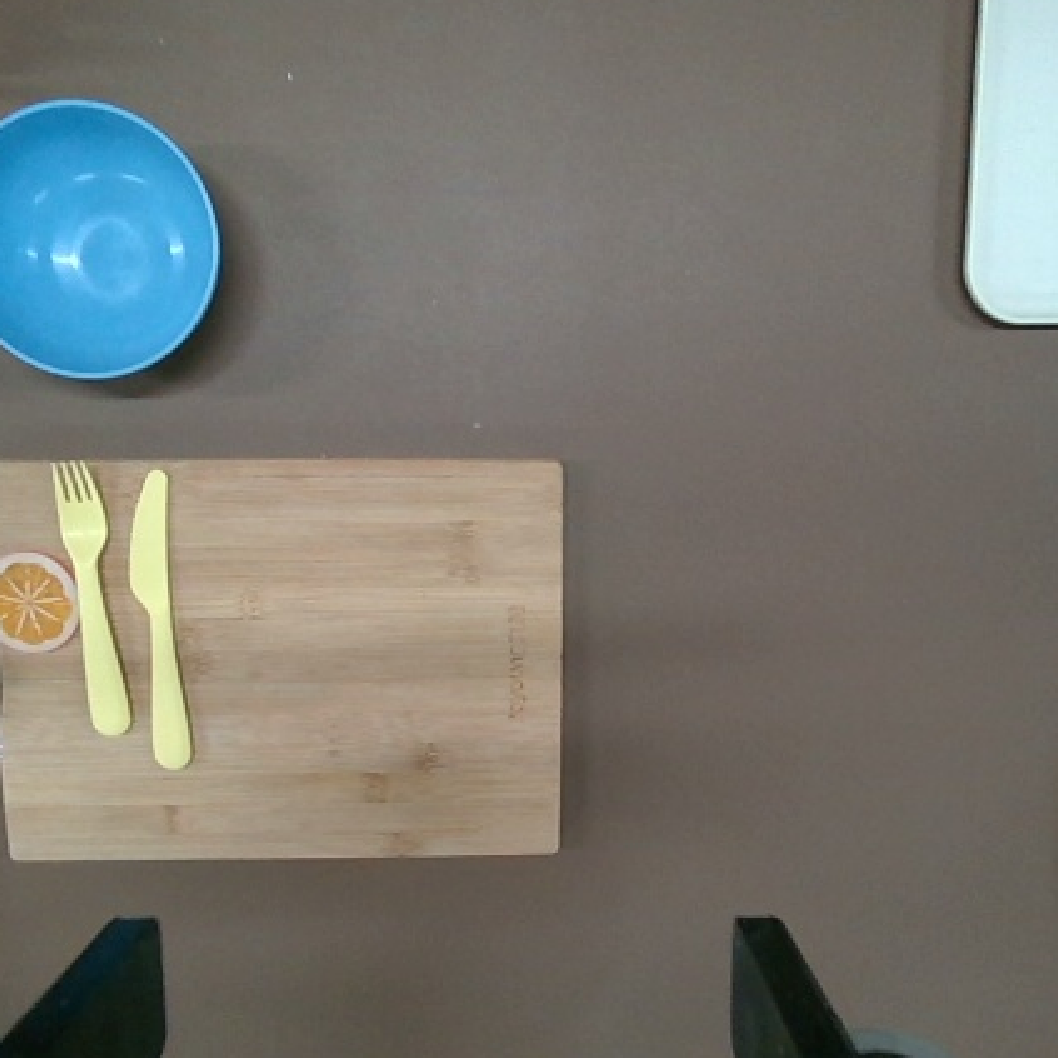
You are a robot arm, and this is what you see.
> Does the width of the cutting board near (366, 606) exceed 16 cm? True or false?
True
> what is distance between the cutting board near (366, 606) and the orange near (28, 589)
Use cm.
19.0
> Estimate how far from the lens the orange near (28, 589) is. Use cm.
54.5
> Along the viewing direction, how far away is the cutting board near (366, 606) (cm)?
55.7
